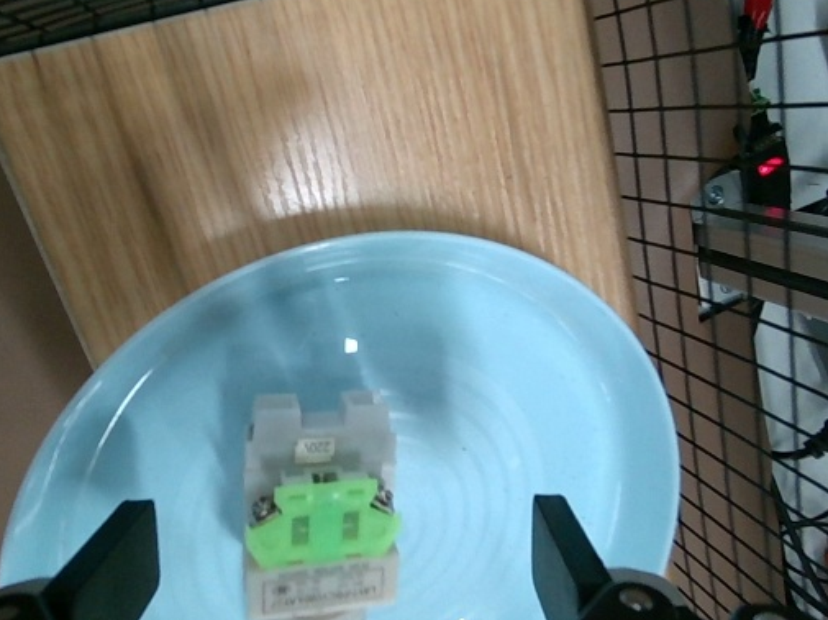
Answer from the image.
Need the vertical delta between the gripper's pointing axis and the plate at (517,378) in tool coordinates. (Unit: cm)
2.8 cm up
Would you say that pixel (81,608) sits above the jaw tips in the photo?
no
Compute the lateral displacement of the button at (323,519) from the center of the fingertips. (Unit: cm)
0.6 cm left
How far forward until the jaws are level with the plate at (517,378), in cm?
2.7 cm
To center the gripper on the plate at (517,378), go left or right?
right
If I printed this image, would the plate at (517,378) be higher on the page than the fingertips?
yes
